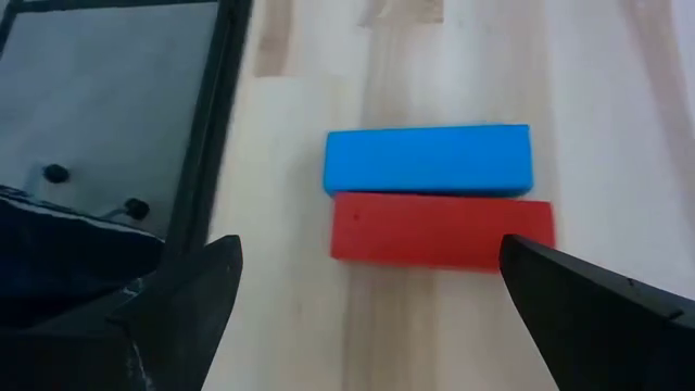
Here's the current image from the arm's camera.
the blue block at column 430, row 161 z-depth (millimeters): 127
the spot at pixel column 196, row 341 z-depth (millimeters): 79
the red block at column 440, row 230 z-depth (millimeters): 122
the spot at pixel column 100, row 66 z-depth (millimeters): 1128
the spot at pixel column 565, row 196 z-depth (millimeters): 129
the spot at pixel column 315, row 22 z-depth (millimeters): 172
